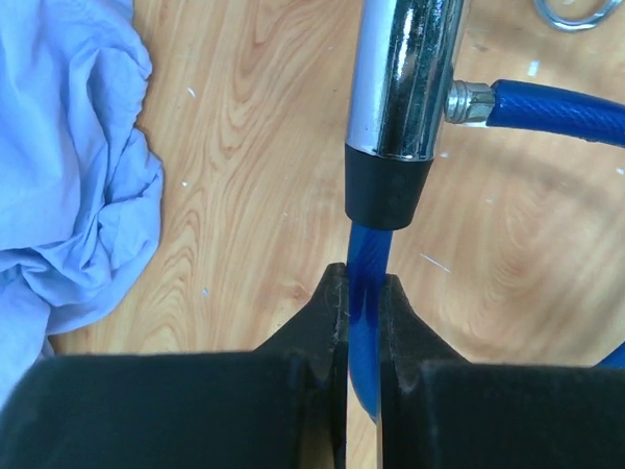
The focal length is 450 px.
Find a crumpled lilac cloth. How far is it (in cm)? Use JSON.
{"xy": [13, 157], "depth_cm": 26.3}
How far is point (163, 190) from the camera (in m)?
0.327
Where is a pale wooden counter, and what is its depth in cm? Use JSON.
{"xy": [565, 281], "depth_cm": 28.6}
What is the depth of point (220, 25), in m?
0.289
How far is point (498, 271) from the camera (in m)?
0.292
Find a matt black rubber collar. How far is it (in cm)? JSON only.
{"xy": [388, 188], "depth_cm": 11.2}
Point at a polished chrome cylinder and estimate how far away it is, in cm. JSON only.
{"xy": [407, 68], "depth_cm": 9.9}
